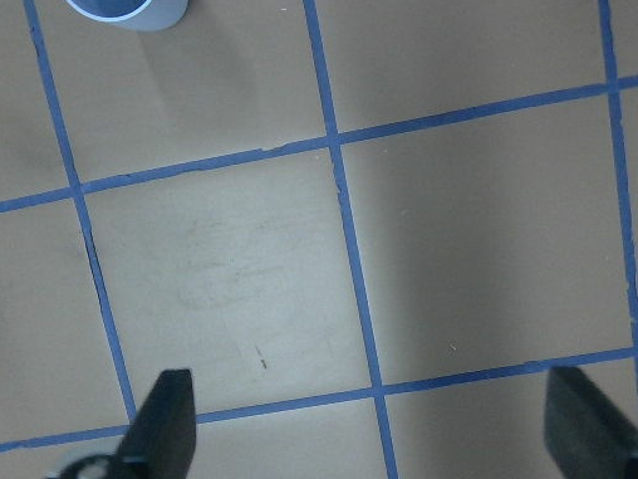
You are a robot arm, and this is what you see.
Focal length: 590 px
Q: If I'm looking through this camera, how far away is the surface at (39,42) in cm?
A: 52.1
Q: Of the surface at (147,478) and the surface at (77,143), which one is farther from the camera?
A: surface at (77,143)
Q: Depth-wise, the surface at (185,434) or the surface at (344,308): which comes first?
A: surface at (185,434)
Q: The surface at (582,156) is how far from the camera in cm?
A: 50.5
Q: Say the depth of the surface at (102,421). I need it in cm.
A: 58.0
Q: dist the surface at (582,156) to the surface at (77,143) in cm?
A: 44.8
Q: What is the Euclidean distance between the surface at (147,478) and the surface at (344,308) in cm?
A: 43.7
Q: Q: distance between the surface at (39,42) and the surface at (185,434) in cm?
A: 49.3
